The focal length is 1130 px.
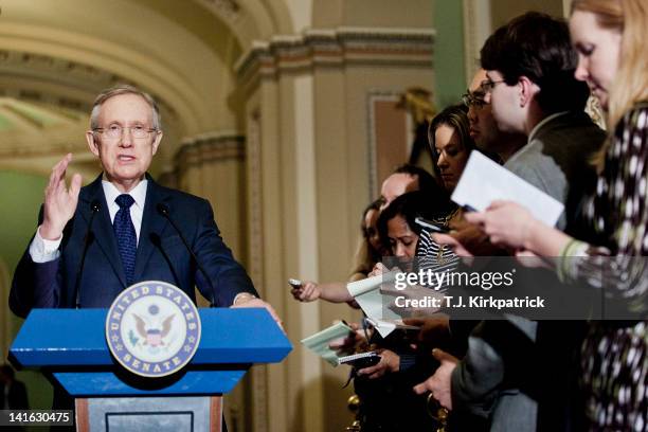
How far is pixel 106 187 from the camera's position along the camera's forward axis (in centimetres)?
329

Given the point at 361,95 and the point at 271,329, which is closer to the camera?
the point at 271,329

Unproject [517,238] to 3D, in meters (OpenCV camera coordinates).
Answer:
(0.39, 0.05, 2.31)

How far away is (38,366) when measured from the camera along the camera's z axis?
257 cm

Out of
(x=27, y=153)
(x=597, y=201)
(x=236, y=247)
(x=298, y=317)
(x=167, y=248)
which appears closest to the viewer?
(x=597, y=201)

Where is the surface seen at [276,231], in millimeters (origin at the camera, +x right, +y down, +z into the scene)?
(-414, 135, 9938)

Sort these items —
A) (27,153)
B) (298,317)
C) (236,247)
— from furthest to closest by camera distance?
(27,153) → (236,247) → (298,317)

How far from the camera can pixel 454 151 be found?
12.9 ft

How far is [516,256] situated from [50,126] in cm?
1867

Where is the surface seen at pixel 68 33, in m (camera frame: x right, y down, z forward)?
(-3.11, -2.22, 13.78)

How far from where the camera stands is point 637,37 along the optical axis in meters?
2.27

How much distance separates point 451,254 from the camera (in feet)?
12.1

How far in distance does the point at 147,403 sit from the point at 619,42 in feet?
4.31

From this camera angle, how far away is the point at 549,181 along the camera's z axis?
255 centimetres

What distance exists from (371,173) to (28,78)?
23.6 ft

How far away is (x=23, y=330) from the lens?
253cm

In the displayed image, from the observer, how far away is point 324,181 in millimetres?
9633

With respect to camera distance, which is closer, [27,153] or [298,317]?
[298,317]

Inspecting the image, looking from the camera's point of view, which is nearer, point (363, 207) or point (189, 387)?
point (189, 387)

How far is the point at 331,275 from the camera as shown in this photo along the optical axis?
31.1ft

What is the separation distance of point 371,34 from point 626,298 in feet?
25.2

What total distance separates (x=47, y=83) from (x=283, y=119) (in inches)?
253

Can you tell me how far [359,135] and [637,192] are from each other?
7538mm
